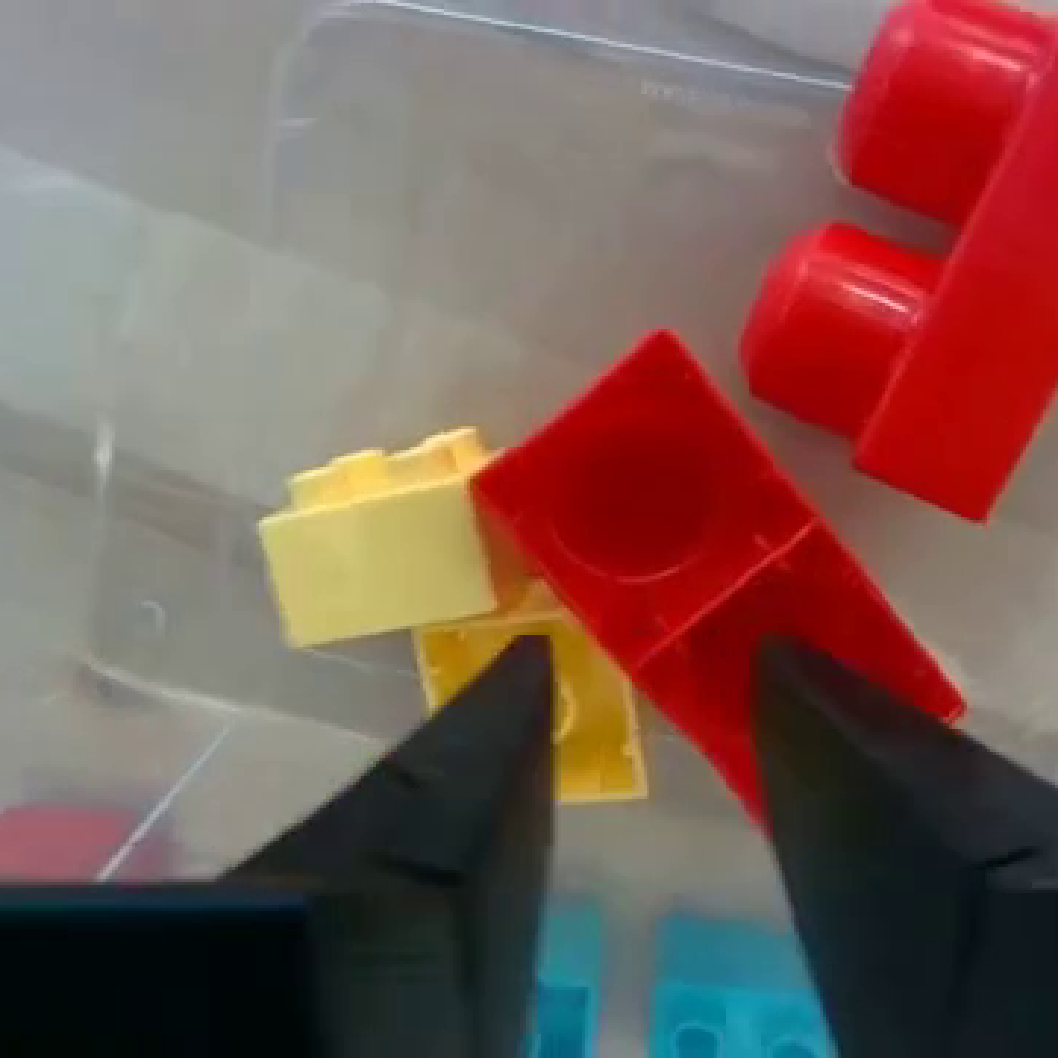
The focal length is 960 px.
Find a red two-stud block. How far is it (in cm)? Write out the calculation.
Pixel: (653, 512)
Edge pixels: (623, 669), (815, 514)
Size in pixels = √((815 − 623)² + (669 − 514)²) = 247 px
True size ≈ 3.1 cm
Depth = focal length × true size ÷ size in pixels = 960 × 3.1 ÷ 247 = 12.0 cm
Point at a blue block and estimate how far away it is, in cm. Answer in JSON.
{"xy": [733, 997], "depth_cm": 16.3}
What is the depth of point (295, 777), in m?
0.185
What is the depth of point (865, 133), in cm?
12.9
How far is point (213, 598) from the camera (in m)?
0.179
